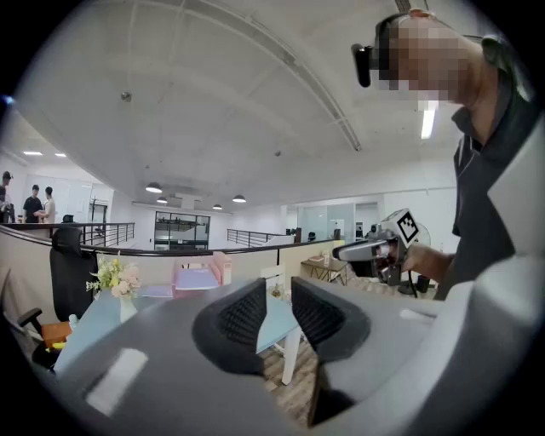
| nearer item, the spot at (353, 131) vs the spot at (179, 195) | spot at (353, 131) |
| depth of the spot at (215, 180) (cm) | 546 |
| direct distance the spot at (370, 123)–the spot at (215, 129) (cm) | 363 |
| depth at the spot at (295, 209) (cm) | 600 |
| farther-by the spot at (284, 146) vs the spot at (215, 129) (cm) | 83 |
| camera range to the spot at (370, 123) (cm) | 204 |
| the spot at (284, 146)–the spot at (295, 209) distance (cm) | 315 |
